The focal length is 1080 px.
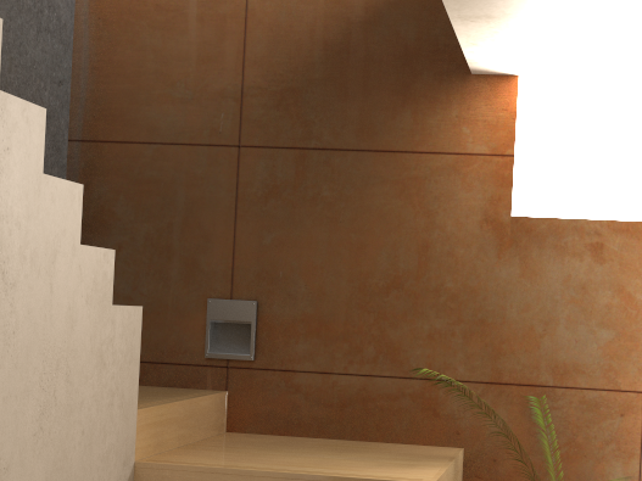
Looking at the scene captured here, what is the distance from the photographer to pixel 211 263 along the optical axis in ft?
15.9

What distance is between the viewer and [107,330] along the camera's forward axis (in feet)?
11.7

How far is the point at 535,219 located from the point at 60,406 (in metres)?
2.18

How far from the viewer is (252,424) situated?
15.6 feet

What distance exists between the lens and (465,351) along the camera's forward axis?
4551 mm

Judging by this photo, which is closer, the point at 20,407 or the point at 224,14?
the point at 20,407

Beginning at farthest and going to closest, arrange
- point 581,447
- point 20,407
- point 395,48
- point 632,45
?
point 395,48, point 581,447, point 632,45, point 20,407

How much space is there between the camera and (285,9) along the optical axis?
4.84 m

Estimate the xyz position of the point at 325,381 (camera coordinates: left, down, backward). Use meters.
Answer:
(-0.02, 0.61, -4.68)

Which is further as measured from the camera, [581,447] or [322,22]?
[322,22]

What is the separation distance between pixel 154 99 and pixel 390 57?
1.07 meters

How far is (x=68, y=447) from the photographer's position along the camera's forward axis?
10.9 feet

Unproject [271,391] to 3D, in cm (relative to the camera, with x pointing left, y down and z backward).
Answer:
(22, 66, -473)

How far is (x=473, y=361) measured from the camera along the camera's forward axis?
14.9 feet

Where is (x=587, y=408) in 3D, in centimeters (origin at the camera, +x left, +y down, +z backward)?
(-112, 70, -442)

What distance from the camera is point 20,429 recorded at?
303 cm

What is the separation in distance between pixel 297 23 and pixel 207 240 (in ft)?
3.36

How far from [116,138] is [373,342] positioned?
147cm

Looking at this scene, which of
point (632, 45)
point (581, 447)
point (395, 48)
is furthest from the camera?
point (395, 48)

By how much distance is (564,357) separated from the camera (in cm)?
446

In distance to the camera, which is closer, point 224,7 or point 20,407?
point 20,407

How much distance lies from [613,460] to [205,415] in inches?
67.3

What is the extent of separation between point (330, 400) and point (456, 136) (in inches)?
49.5
